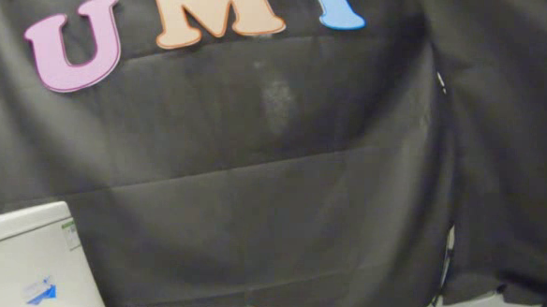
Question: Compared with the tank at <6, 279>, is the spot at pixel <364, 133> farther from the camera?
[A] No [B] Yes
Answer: B

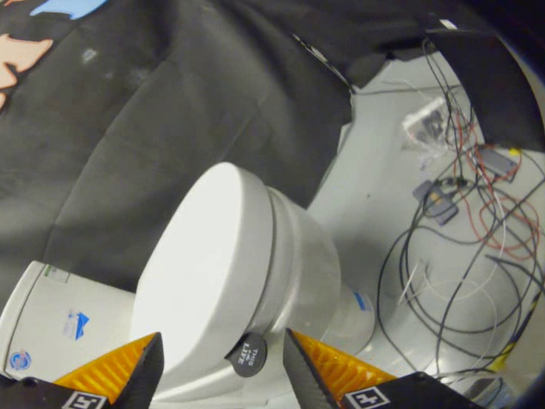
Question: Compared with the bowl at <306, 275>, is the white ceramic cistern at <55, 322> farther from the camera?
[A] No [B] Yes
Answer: B

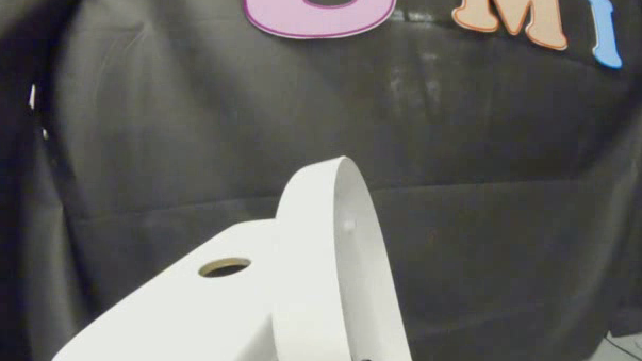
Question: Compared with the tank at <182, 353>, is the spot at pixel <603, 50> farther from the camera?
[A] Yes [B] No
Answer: A

